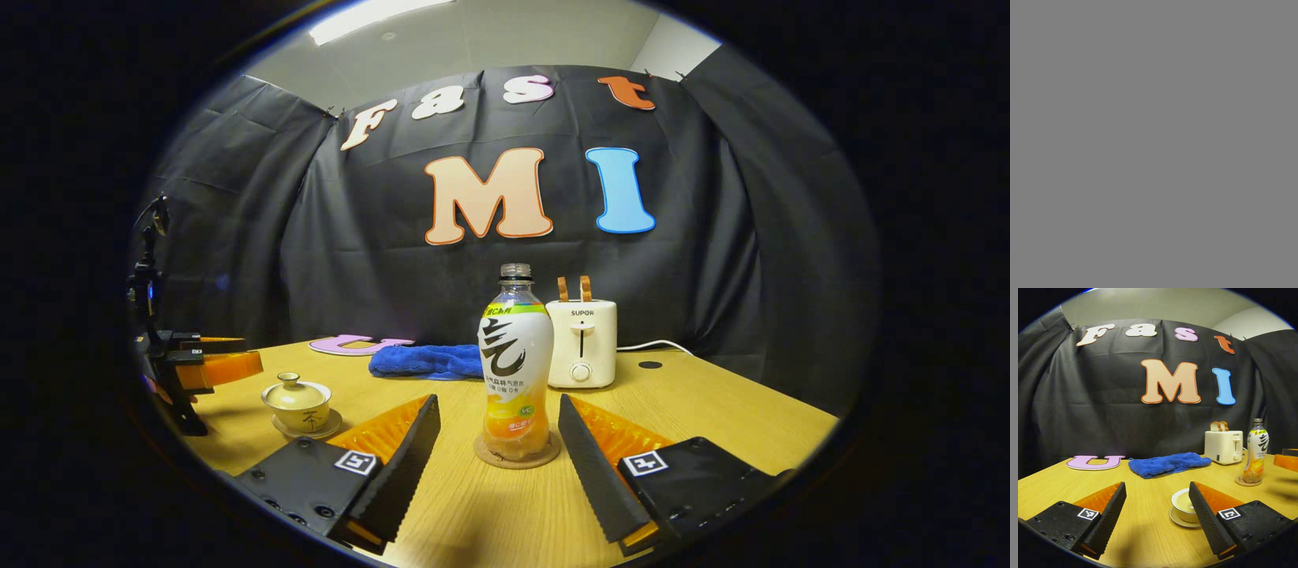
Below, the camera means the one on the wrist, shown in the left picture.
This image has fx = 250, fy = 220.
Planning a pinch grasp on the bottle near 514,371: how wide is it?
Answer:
about 58 mm
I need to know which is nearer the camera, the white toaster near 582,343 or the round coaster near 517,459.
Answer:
the round coaster
